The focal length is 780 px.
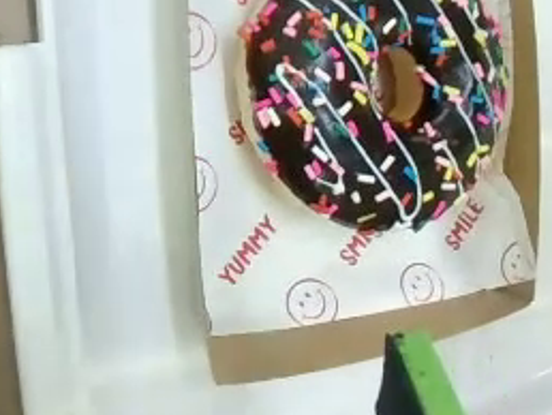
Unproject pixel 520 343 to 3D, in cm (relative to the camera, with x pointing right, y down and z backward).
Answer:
(10.7, 6.0, -32.1)

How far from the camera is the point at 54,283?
206mm

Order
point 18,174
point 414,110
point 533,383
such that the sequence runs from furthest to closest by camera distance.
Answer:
1. point 533,383
2. point 414,110
3. point 18,174

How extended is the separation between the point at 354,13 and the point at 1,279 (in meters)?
0.131

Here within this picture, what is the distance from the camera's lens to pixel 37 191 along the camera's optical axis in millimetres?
200

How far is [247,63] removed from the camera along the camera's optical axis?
21.9cm

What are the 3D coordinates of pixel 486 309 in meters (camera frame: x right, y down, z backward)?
(0.077, 0.037, -0.273)

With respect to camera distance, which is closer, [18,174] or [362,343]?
[18,174]

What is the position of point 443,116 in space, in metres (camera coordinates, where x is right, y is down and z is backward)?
(0.052, -0.027, -0.234)

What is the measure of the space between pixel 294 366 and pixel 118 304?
2.25 inches

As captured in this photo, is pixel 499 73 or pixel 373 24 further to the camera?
pixel 499 73

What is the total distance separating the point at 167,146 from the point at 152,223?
24mm

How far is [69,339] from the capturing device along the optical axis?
0.211 m

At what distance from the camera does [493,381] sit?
317 millimetres

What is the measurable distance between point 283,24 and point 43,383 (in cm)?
12.2

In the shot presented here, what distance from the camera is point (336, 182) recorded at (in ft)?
0.726

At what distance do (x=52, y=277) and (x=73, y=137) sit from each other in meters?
0.042

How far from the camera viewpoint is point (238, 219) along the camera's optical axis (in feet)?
0.810

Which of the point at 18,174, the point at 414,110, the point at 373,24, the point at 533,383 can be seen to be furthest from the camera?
the point at 533,383

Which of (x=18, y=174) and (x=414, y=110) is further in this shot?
(x=414, y=110)

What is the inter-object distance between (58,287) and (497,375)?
7.73 inches

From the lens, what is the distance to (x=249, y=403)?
26.0 cm

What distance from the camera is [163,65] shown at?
0.230 meters
